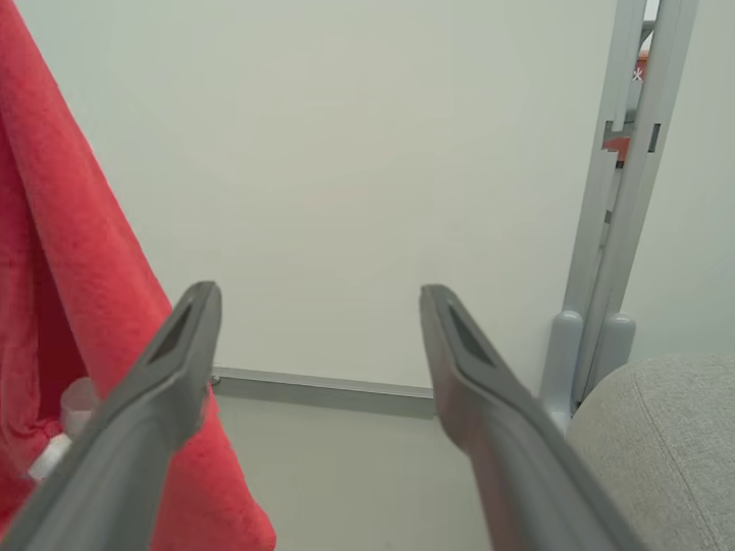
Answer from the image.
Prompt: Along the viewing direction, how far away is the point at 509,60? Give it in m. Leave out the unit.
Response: 0.597

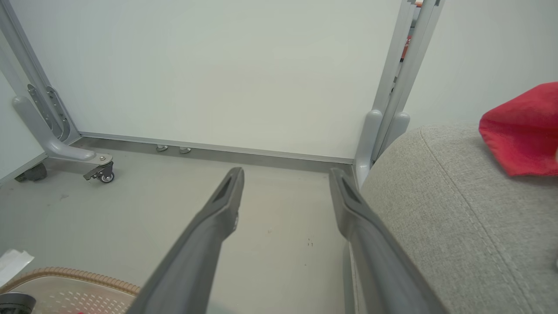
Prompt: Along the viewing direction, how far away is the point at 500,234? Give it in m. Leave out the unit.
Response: 0.139

